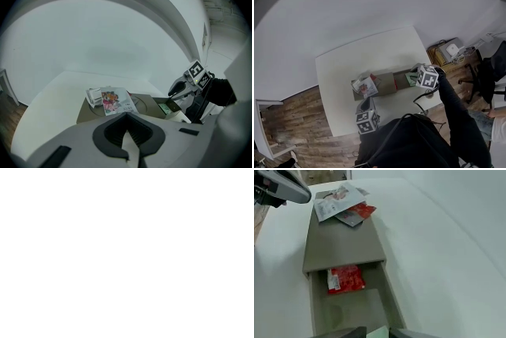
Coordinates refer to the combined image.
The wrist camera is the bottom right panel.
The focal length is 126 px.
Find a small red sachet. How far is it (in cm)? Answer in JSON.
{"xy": [344, 279], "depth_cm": 20.3}
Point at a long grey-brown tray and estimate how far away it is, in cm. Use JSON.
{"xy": [343, 249], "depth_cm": 17.9}
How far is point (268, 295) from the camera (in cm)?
19.1
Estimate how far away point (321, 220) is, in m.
0.210
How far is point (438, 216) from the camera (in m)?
0.375
